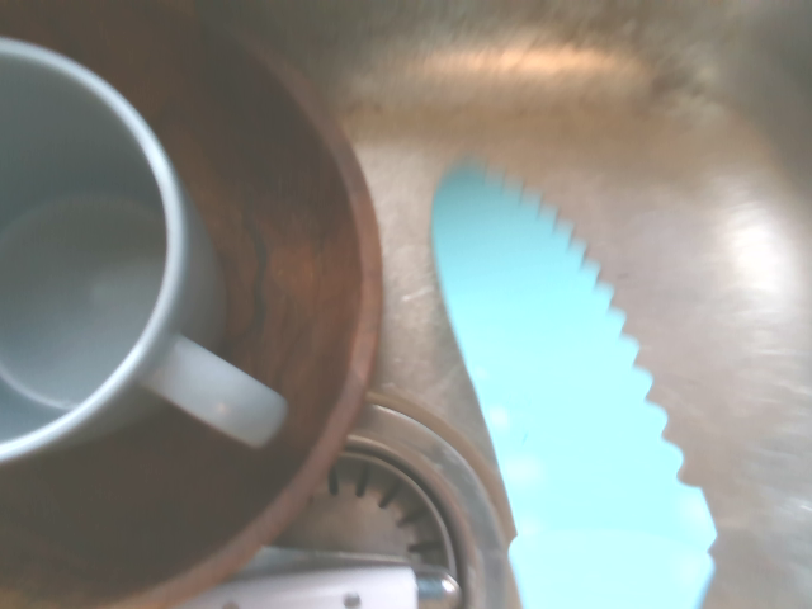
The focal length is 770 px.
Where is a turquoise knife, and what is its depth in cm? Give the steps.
Position in the image: (571, 420)
Edge pixels: (483, 412), (643, 371)
Size in the image = sqrt((643 - 483)^2 + (412 - 371)^2) = 165 px
True size: about 5.5 cm
Depth = focal length * true size / size in the image = 770 * 5.5 / 165 = 25.7 cm
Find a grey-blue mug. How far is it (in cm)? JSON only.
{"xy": [75, 278], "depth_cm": 23.5}
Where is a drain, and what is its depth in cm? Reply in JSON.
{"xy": [393, 506], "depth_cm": 25.0}
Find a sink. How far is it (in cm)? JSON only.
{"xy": [711, 190], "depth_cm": 26.7}
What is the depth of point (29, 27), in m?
0.22
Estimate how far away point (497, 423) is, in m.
0.25
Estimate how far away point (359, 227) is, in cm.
21.0
